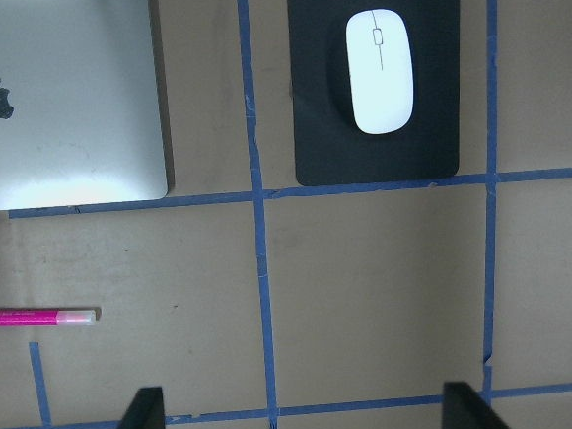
In the end effector frame, the vertical misalignment between the approach axis and the mouse is 202 mm up.
The left/right gap between the gripper fingers and the mouse measures 89 mm right.
Counting only the direction the gripper points, the mouse is ahead of the jaw tips by 285 mm.
